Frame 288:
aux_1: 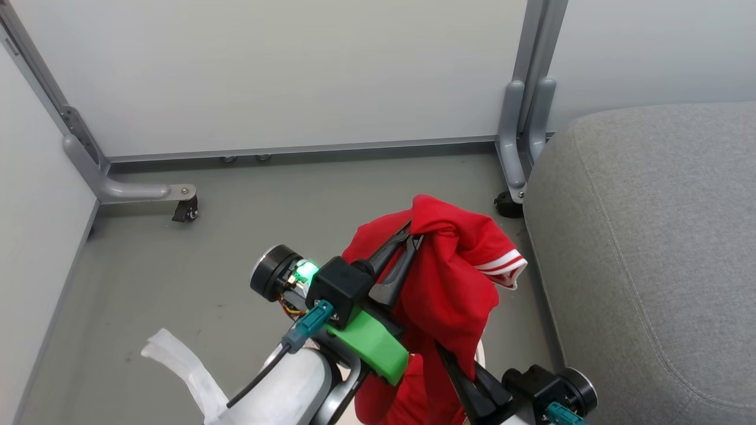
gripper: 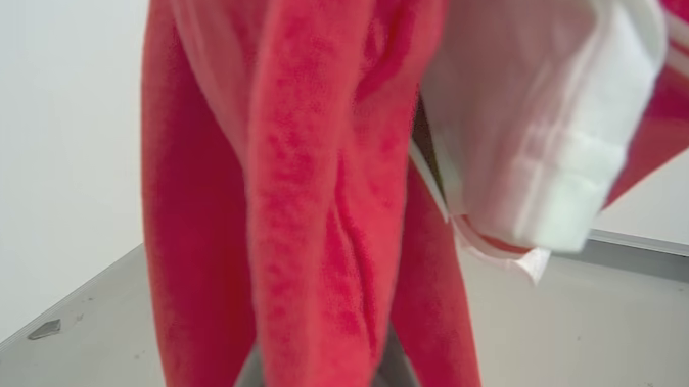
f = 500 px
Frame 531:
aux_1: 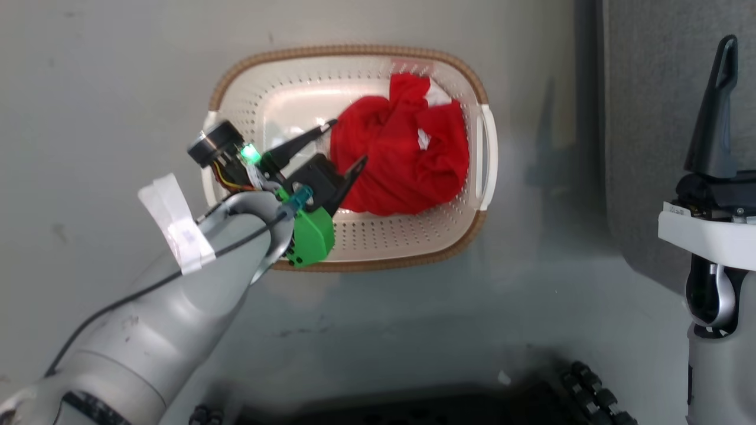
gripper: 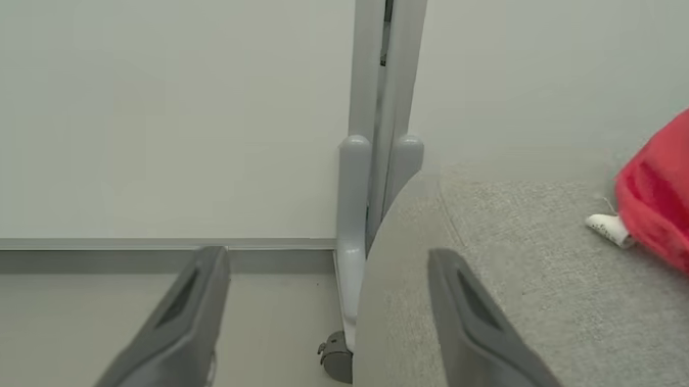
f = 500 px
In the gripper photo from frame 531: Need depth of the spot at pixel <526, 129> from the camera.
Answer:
Somewhere near 65.3cm.
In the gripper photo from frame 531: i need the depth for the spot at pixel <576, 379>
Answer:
It's roughly 19.5cm from the lens.
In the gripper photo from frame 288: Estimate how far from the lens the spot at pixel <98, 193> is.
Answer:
Maybe 79.6cm.
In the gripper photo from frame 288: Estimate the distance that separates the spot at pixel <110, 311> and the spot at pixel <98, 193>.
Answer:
21.8cm or so.
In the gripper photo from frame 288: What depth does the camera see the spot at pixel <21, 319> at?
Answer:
Estimated at 70.7cm.
